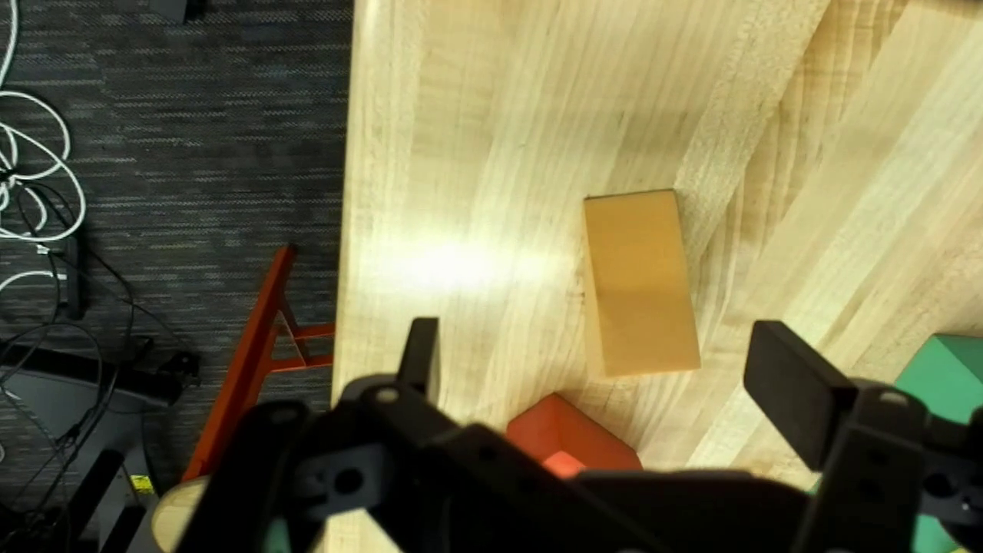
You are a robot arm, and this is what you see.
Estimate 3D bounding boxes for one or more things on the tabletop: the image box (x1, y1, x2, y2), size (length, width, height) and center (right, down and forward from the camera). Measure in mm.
orange rectangular block: [584, 190, 700, 377]; [58, 41, 49]; [58, 3, 229] mm

